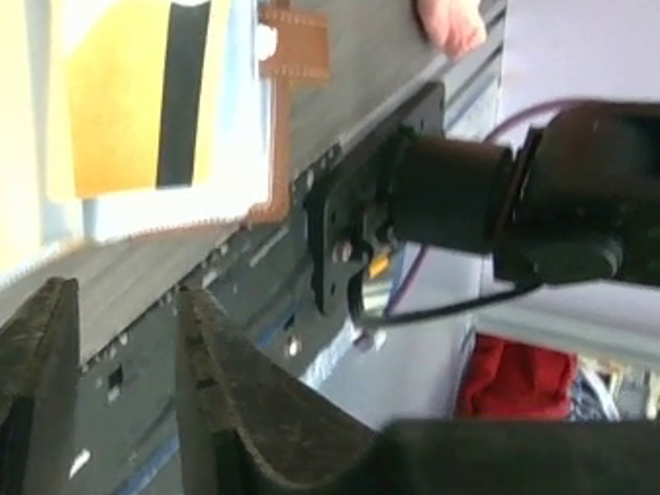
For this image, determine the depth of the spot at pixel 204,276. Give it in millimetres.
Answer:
324 mm
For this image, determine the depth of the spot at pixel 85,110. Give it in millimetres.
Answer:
208 mm
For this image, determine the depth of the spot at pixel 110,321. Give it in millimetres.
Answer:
268 mm
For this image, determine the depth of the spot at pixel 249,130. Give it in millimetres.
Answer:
252 mm
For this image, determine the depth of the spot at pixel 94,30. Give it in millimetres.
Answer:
204 mm
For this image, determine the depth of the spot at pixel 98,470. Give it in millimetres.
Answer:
278 mm
